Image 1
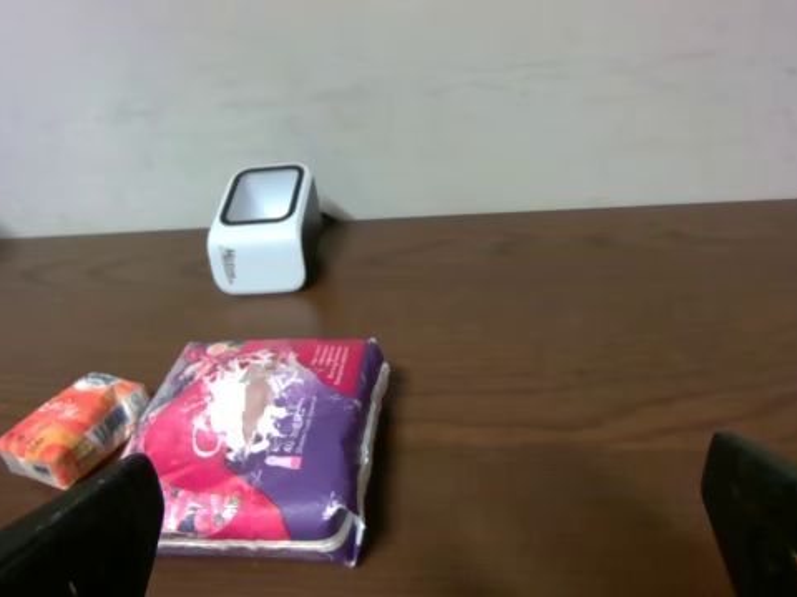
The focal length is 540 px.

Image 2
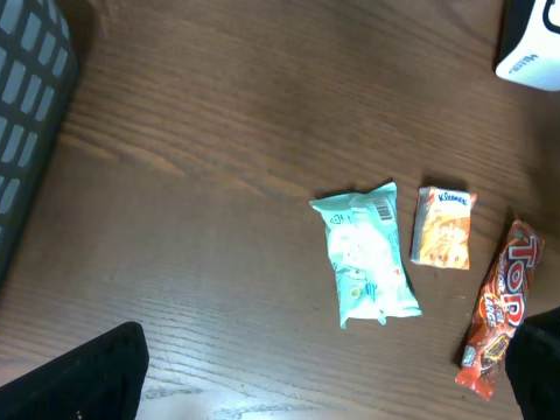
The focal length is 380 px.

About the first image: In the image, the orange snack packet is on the left.
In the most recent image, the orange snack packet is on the right.
